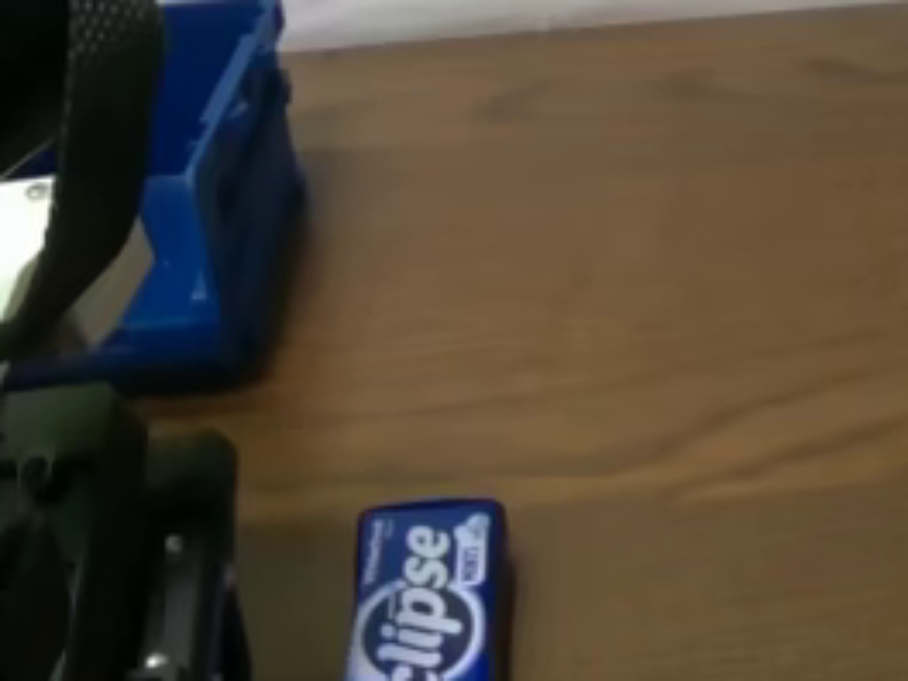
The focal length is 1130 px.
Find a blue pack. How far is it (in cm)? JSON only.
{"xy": [435, 579], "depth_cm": 26.6}
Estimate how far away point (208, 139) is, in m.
0.361
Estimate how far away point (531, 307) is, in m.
0.407
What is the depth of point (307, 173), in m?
0.503
